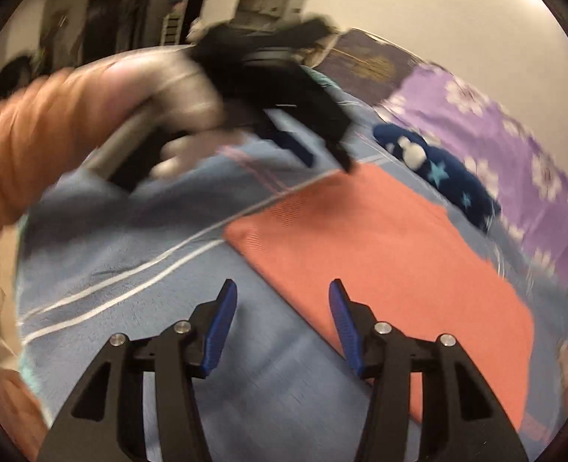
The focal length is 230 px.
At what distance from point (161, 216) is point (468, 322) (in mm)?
310

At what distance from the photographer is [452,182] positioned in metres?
0.387

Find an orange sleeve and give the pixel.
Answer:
[48, 138]

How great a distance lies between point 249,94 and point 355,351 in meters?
0.147

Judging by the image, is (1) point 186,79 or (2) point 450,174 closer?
(1) point 186,79

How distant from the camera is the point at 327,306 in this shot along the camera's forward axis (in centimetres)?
14.8

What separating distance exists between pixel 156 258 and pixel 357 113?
0.760m

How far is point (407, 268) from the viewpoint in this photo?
0.197 meters

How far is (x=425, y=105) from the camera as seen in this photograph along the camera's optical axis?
86.6 cm

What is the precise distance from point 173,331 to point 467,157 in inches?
46.97

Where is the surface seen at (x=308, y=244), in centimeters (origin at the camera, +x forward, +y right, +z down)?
(18.4, 2.0, 1.0)

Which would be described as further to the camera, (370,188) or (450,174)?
(450,174)

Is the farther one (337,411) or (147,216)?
(147,216)

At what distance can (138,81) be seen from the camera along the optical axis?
97 millimetres

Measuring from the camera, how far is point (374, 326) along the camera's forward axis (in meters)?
0.079

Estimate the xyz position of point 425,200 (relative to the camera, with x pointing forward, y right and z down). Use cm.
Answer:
(29.6, 21.1, -4.5)

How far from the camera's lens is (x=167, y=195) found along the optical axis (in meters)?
0.182

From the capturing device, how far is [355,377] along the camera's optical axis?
0.120 meters
